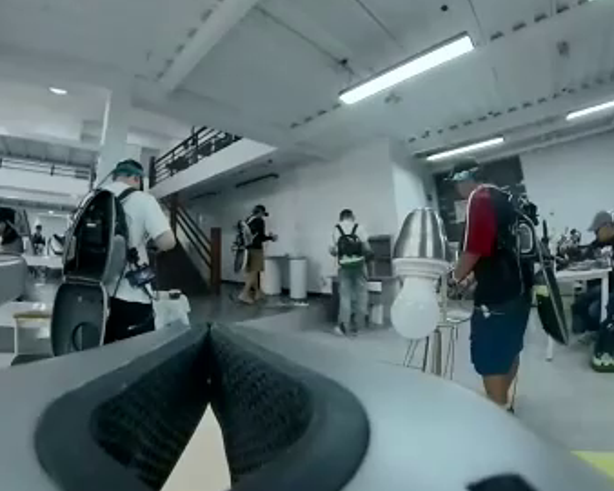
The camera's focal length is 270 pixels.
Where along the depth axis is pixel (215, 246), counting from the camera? Looks like 501.0 cm.
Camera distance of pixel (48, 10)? Roughly 94.7 cm.
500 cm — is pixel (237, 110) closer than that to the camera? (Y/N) Y
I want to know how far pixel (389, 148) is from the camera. It's 428.3 cm away.
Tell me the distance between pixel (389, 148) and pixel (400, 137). Around 33.9 cm, point to point.
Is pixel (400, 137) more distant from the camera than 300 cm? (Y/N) Y
